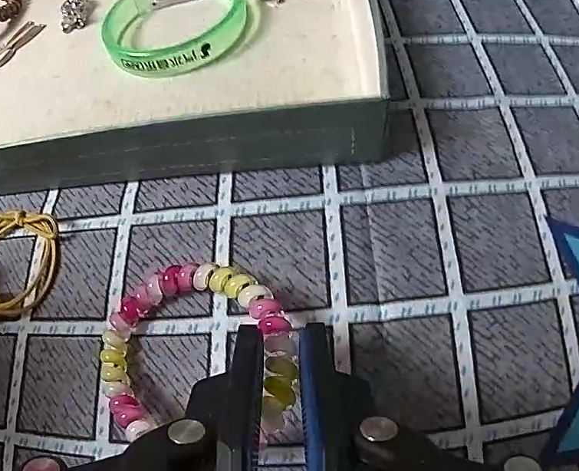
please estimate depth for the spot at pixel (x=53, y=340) 156 millimeters.
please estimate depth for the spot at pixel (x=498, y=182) 167 millimeters.
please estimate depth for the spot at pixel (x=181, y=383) 145 millimeters.
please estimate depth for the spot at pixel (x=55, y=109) 208 millimeters.
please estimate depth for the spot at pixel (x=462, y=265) 154 millimeters.
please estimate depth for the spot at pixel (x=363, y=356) 144 millimeters.
